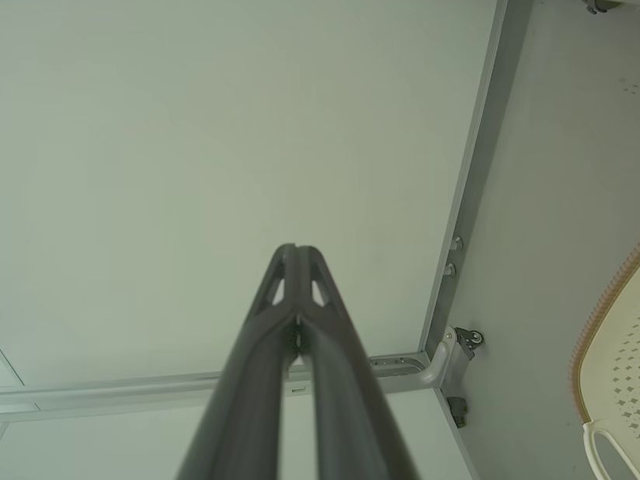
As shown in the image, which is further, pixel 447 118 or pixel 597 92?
pixel 447 118

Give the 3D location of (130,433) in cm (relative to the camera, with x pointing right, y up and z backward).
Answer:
(-49.0, -50.2, -95.3)

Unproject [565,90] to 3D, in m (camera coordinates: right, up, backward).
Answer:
(0.405, 0.247, -0.646)

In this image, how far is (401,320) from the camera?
1.11 metres

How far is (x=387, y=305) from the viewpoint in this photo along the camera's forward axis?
1067 mm

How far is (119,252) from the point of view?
0.84 meters

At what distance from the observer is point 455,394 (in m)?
1.14

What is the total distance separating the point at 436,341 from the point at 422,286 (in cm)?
25.4

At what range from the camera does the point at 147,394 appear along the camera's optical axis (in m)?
1.04

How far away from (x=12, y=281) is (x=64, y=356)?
0.28 meters

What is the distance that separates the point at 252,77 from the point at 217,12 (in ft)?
0.40

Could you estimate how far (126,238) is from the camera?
2.707 feet

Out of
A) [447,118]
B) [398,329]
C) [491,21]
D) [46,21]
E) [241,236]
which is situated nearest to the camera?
[46,21]

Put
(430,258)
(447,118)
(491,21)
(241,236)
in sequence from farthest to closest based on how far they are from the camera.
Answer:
(430,258), (241,236), (447,118), (491,21)

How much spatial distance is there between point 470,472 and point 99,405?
963 millimetres

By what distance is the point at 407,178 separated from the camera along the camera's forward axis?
33.49 inches

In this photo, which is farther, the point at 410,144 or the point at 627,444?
the point at 410,144

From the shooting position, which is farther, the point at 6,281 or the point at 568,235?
the point at 6,281

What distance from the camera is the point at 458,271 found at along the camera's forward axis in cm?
107.0

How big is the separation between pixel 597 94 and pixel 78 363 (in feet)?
4.32

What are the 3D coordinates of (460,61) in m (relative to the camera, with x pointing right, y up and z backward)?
(0.265, 0.336, -0.724)

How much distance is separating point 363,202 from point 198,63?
447mm

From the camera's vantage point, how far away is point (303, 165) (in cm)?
79.9
